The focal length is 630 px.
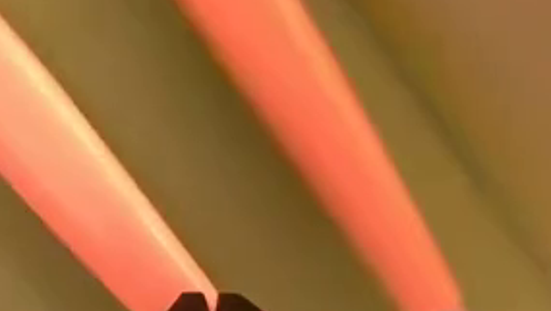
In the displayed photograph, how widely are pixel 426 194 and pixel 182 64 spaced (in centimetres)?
5.3

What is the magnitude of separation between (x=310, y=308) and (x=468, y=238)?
0.108 feet

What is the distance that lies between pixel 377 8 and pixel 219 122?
36 mm

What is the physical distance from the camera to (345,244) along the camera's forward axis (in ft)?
0.418

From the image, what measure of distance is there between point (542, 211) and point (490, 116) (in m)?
0.020

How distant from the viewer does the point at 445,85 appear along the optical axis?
12.3cm

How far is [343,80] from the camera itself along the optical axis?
0.403 feet

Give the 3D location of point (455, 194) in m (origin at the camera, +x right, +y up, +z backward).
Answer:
(0.034, -0.008, -0.128)

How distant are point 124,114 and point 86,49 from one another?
0.59 inches

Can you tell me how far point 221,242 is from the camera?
0.404 feet

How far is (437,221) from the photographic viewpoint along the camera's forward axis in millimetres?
127

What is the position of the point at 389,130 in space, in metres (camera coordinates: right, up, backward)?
(0.021, 0.005, -0.127)

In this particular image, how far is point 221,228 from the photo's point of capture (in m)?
0.123

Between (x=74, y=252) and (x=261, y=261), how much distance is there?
0.037m

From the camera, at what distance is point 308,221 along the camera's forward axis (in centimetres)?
12.7

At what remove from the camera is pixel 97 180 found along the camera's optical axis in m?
0.109

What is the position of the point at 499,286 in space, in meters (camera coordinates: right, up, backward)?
(0.043, -0.026, -0.129)

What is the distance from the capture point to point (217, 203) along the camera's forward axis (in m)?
0.124
